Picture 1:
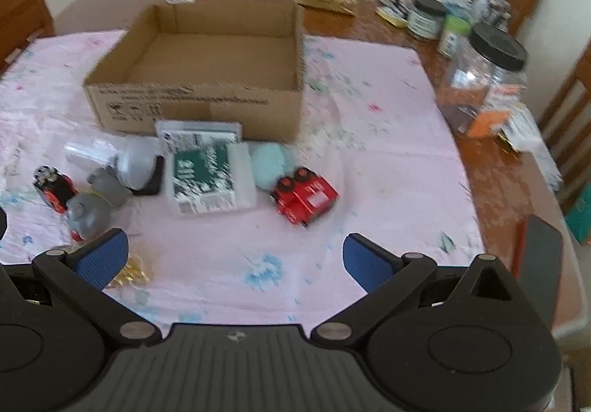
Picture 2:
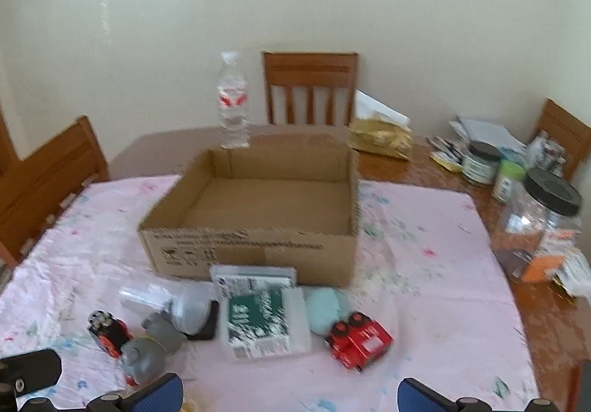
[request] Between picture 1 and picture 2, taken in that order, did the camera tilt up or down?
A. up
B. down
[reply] A
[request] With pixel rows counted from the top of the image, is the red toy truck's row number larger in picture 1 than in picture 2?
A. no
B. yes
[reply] A
